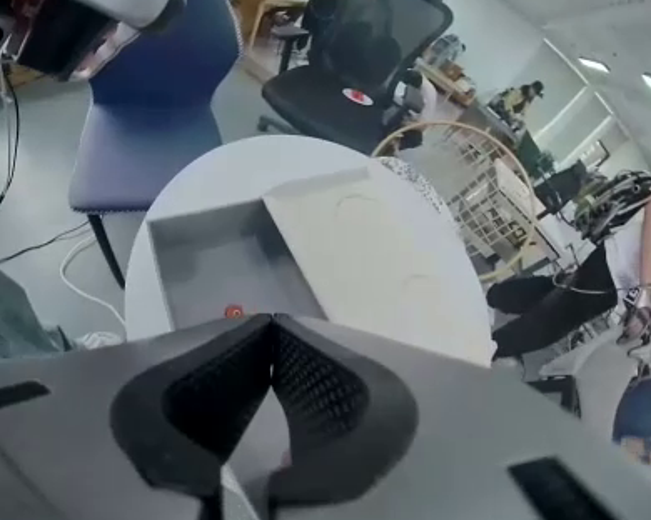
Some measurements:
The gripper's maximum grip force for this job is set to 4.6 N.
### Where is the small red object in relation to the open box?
The small red object is inside the open box, near its edge closest to the gripper.

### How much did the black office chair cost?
I can't tell the chair's price from the photo.

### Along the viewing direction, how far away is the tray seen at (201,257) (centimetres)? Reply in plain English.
The range from the camera to the tray seen at (201,257) is 22.8cm.

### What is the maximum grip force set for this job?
The maximum grip force is set to 4.6 N.

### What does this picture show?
A black-fingered gripper faces a round white table holding an open box, with chairs, cables and a cluttered room around it.

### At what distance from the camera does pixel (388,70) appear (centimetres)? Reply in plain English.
The camera sees pixel (388,70) at a depth of 95.6cm.

